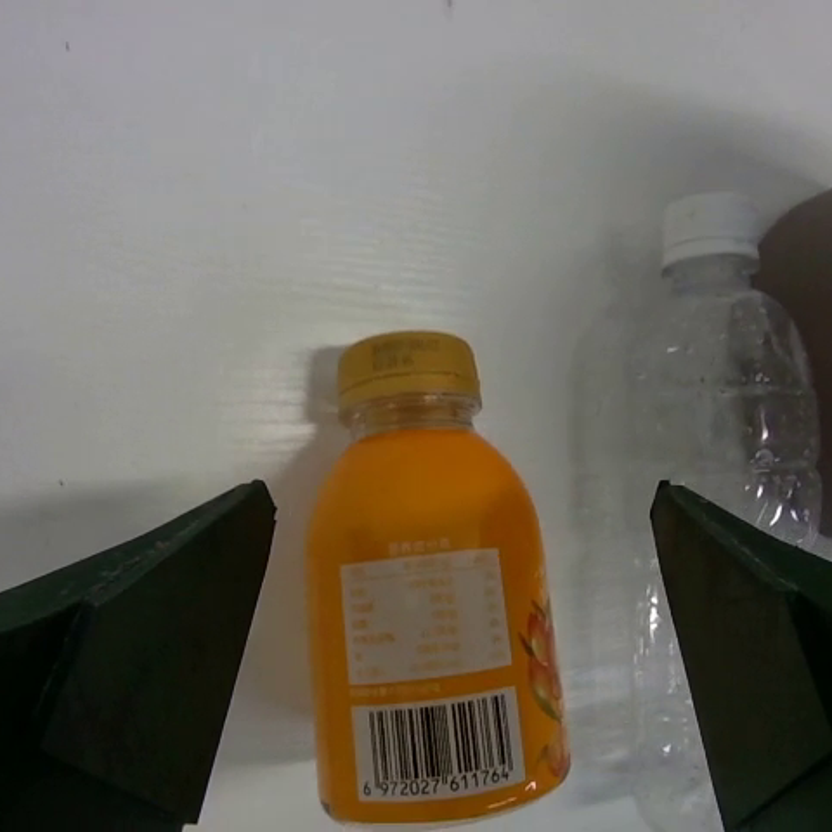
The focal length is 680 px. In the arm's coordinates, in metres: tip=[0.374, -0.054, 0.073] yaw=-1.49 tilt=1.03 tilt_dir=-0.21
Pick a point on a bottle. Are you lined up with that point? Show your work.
Bottle: pixel (439, 702)
Where the gripper would land if lowered vertically: (438, 500)
Offset right in the picture ≈ -0.004 m
Offset up in the picture ≈ -0.044 m
Picture right, in the arm's axes = (cos(yaw), sin(yaw)) = (cos(-1.49), sin(-1.49)) = (0.081, -0.997)
Picture up, in the arm's axes = (-sin(yaw), cos(yaw)) = (0.997, 0.081)
Move = offset right * picture right + offset up * picture up = -0.004 * (0.081, -0.997) + (-0.044) * (0.997, 0.081) = (-0.044, 0.000) m
Goal = tip + move = (0.374, -0.054) + (-0.044, 0.000) = (0.330, -0.054) m
Length of the move = sqrt((-0.044)^2 + 0.000^2) = 0.044 m
Lined up (within 0.02 m)? 0.044 >= 0.02, so no
